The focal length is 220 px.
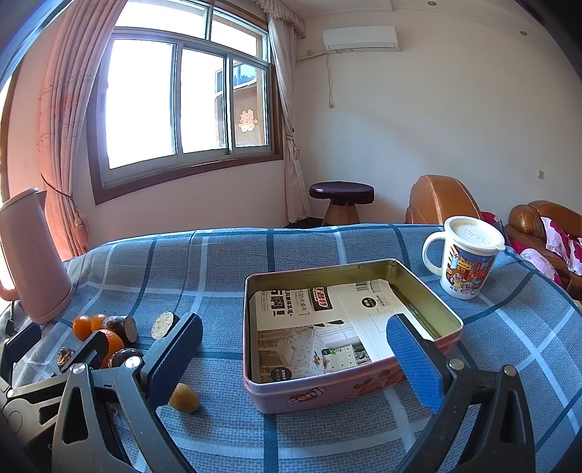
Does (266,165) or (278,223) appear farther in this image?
(278,223)

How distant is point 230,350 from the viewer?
0.214 m

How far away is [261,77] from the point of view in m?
1.746

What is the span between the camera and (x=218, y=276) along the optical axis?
317mm

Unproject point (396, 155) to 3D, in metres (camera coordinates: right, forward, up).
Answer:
(1.072, 1.994, 0.987)

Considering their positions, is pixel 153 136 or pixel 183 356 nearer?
pixel 183 356

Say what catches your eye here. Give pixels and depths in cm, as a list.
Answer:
- whole lidded cartoon mug [463, 264]: 23.4 cm
- pink tin [327, 391]: 14.3 cm

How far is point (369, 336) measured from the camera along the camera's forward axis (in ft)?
0.726

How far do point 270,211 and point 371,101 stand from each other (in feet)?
5.253

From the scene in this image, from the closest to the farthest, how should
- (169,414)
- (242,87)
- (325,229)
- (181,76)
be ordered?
(169,414) < (325,229) < (181,76) < (242,87)

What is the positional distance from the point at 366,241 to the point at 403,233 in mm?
74

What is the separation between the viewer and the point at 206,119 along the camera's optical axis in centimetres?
139.7

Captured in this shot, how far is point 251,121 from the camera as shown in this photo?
185.8cm

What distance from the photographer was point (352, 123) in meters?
2.047

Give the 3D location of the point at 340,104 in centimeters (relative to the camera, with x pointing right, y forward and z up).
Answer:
(50.5, 200.3, 157.1)

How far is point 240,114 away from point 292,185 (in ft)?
3.049

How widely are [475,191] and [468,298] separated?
233.1 cm

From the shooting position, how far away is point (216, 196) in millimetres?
1552
